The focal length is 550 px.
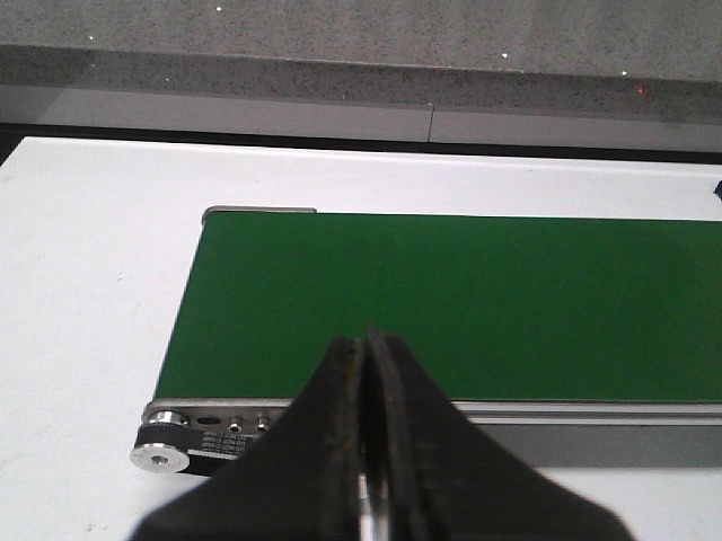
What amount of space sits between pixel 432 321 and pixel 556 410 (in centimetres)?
8.2

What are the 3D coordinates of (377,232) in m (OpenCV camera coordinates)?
(0.011, -0.009, 0.384)

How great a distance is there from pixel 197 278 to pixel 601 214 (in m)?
0.370

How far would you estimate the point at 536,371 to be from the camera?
30.5cm

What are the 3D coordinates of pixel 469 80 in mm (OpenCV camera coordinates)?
(101, -154, 519)

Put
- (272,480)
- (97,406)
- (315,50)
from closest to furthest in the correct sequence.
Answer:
(272,480), (97,406), (315,50)

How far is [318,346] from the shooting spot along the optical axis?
1.023 feet

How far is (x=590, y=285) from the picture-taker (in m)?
0.354

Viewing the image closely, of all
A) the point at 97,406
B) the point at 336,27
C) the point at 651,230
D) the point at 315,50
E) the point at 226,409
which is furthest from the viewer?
the point at 336,27

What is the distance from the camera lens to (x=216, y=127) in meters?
0.569

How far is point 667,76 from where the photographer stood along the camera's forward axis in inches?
20.30

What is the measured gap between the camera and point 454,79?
519mm

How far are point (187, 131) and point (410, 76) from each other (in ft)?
0.770

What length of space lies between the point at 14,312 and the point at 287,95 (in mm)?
296

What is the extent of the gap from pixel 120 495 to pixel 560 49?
20.68 inches

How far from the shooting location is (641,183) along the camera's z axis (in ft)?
1.825

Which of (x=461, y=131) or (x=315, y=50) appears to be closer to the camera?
(x=315, y=50)

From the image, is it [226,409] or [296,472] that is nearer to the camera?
[296,472]

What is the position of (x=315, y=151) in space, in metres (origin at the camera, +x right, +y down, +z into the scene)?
(-0.049, -0.098, 0.574)

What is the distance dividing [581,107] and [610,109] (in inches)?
1.14

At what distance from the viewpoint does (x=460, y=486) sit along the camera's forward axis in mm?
65

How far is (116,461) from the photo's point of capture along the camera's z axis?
327 millimetres

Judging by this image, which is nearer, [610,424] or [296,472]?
[296,472]
